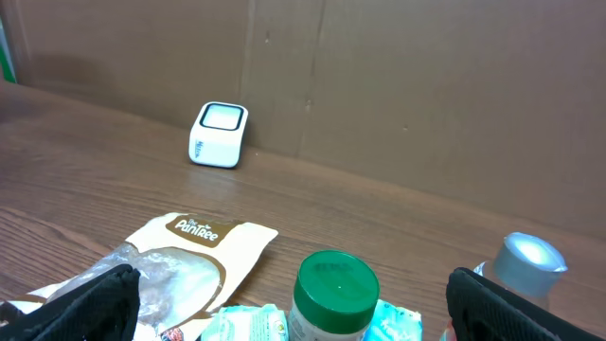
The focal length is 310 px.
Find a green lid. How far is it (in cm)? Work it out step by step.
Location: (337, 288)
Edge pixels: (297, 280), (375, 304)
Size in the image = sqrt((375 - 297)**2 + (304 - 280)**2) = 82 px
Real size ~ 6.0 cm
Depth = focal length * real size / size in the image = 310 * 6.0 / 82 = 22.7 cm
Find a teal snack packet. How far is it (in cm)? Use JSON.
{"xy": [396, 325], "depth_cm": 27.6}
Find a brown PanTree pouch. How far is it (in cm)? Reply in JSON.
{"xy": [192, 252], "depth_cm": 31.1}
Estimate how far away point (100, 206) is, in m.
0.403
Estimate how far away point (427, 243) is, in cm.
44.5
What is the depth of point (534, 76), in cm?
48.3
